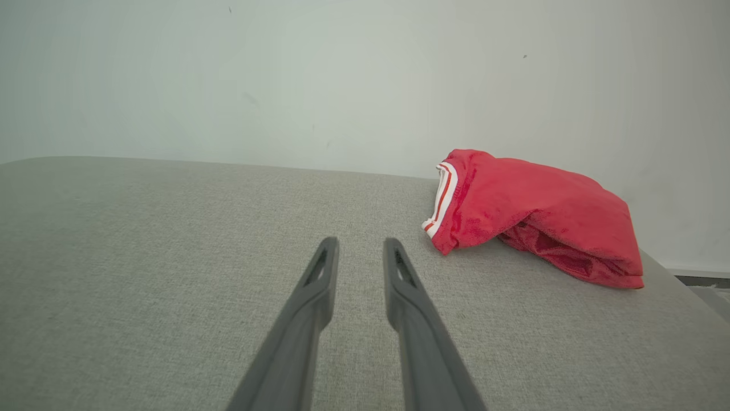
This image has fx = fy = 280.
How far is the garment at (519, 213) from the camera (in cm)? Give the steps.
True span: about 18.5 cm
Edge pixels: (435, 197), (635, 236)
Span in the image = sqrt((635 - 435)^2 + (236 - 197)^2) = 204 px
Distance from the camera = focal length * true span / span in the image = 280 * 18.5 / 204 = 25.4 cm
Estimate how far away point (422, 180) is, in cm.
42.6
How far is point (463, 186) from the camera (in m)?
0.300
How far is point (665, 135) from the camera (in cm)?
57.9
